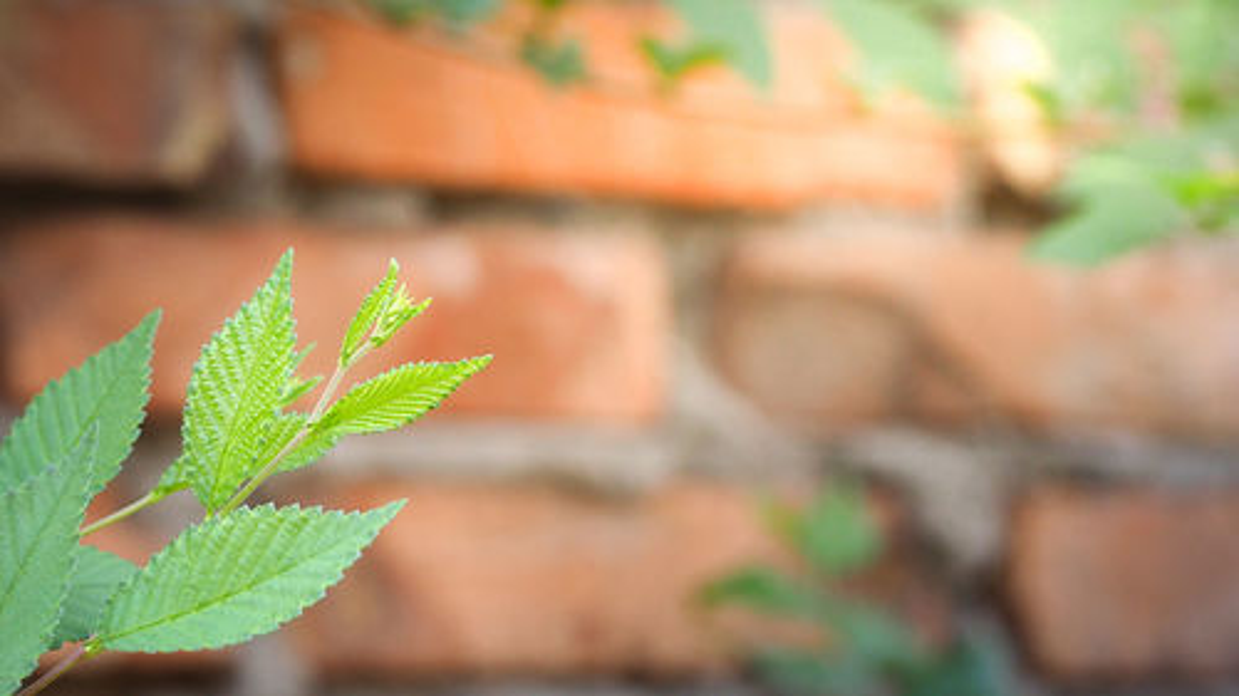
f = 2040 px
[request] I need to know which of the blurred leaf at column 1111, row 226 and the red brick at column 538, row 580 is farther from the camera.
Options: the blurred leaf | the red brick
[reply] the red brick
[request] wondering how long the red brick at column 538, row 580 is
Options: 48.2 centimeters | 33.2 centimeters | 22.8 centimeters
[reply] 22.8 centimeters
